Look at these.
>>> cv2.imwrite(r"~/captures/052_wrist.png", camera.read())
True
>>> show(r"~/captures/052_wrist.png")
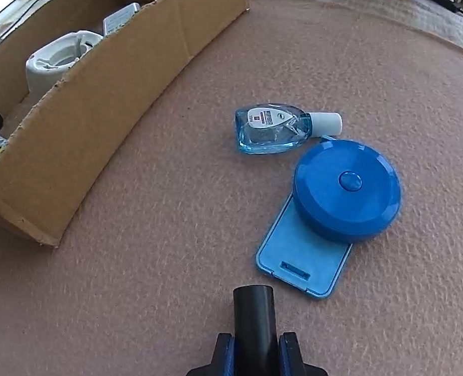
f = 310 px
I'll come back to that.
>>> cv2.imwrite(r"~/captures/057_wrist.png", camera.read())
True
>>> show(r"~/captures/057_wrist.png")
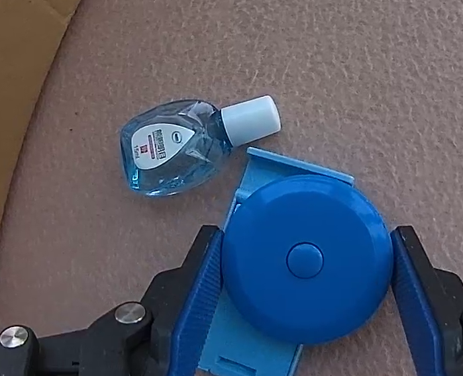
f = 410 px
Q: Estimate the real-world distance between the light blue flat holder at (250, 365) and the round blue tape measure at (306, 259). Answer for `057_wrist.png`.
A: 4.5cm
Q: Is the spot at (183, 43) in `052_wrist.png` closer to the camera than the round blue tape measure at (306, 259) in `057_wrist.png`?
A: no
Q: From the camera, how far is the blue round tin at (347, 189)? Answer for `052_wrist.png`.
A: 12.7cm
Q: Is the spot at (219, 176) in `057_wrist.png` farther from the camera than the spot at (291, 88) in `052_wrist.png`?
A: no
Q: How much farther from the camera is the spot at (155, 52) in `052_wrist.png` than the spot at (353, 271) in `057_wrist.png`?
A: 6.1cm
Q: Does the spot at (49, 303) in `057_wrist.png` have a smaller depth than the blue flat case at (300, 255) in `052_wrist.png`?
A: no
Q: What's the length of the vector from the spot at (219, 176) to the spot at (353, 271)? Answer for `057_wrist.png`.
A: 5.8cm
